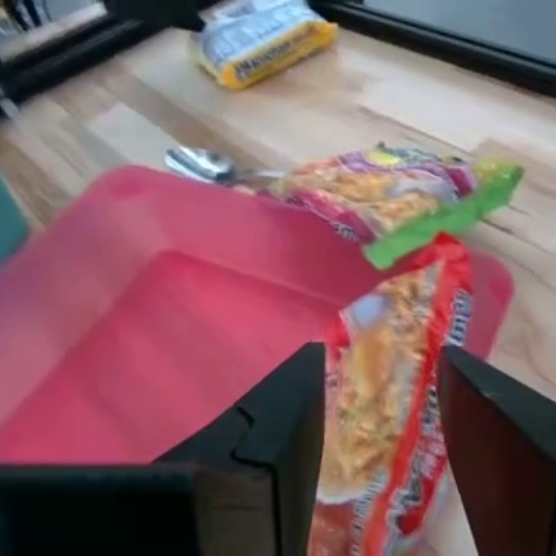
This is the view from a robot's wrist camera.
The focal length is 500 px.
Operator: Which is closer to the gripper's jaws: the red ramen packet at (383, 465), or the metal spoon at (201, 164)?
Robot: the red ramen packet
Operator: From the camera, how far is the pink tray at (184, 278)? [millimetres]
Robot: 340 mm
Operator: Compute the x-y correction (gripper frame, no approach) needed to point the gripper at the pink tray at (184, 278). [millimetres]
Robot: 114 mm to the left / 63 mm down
